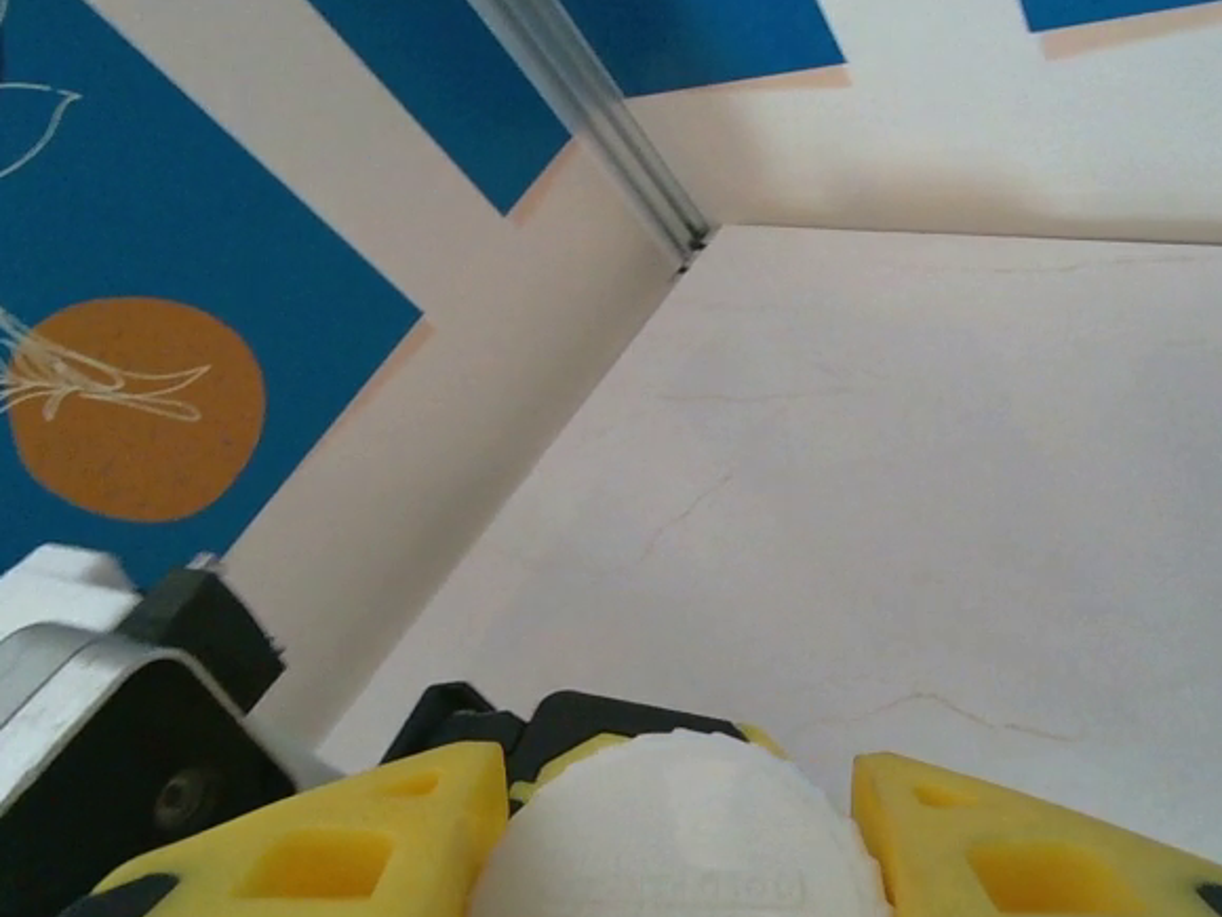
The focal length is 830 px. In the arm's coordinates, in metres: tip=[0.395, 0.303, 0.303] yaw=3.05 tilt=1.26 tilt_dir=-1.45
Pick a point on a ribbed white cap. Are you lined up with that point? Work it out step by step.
Ribbed white cap: pixel (681, 842)
Where the gripper would land if lowered vertically: (681, 789)
Offset right in the image ≈ 0.009 m
Offset up in the image ≈ -0.011 m
Image right, in the arm's axes = (cos(yaw), sin(yaw)) = (cos(3.05), sin(3.05)) = (-0.996, 0.091)
Image up, in the arm's axes = (-sin(yaw), cos(yaw)) = (-0.091, -0.996)
Move = offset right × image right + offset up × image up = 0.009 × (-0.996, 0.091) + (-0.011) × (-0.091, -0.996) = (-0.008, 0.012) m
Goal = tip + move = (0.395, 0.303) + (-0.008, 0.012) = (0.387, 0.315) m
Distance to move = √((-0.008)² + 0.012²) = 0.014 m
Lined up (within 0.02 m)? 0.014 < 0.02, so yes
